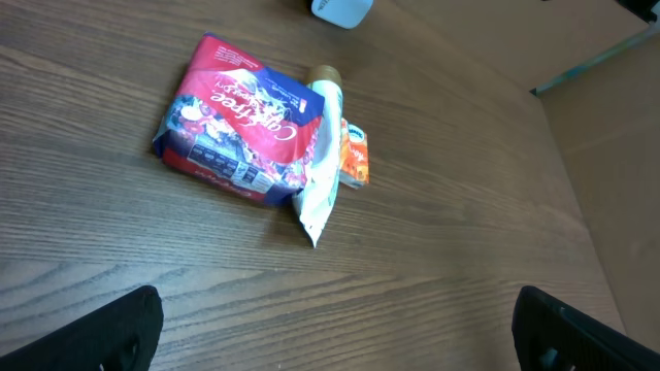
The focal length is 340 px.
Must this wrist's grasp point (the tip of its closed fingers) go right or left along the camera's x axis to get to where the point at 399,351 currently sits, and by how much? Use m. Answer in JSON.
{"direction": "right", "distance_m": 0.077}

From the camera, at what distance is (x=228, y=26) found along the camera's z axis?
40.3cm

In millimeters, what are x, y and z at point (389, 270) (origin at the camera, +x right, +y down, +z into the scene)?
(70, 103, 407)

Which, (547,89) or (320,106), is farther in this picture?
(547,89)

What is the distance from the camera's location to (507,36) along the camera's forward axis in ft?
2.44

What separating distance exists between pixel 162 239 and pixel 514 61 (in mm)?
863

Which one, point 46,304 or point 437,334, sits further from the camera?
point 437,334

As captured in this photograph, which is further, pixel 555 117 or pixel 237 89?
pixel 555 117

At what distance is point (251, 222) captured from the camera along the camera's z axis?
1.079 ft

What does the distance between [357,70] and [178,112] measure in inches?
12.46

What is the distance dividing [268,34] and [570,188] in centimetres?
83.7

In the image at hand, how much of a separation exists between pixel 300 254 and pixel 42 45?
292mm

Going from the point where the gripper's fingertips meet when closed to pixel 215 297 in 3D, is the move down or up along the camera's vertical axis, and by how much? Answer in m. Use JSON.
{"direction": "down", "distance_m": 0.062}

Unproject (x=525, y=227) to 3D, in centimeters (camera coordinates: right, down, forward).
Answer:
(37.7, 8.0, 64.7)

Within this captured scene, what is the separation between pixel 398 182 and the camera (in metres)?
0.47

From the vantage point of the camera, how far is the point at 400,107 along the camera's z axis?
0.54 metres

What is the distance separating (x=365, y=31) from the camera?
1.855 ft

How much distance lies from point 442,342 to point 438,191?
21.5cm

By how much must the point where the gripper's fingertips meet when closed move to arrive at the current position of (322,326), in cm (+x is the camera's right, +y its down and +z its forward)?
(-0.8, 10.5, 23.6)

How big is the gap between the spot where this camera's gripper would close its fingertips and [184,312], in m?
0.22

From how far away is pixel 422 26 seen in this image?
697mm

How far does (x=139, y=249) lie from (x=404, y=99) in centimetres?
44.6

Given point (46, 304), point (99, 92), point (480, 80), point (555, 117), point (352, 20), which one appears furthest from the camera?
point (555, 117)

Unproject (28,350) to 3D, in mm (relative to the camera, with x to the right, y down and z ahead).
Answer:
(-56, 30, 61)

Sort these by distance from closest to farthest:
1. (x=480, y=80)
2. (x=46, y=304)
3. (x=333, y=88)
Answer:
(x=46, y=304), (x=333, y=88), (x=480, y=80)

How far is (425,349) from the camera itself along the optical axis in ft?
1.30

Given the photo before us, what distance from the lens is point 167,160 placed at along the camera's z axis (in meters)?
0.30
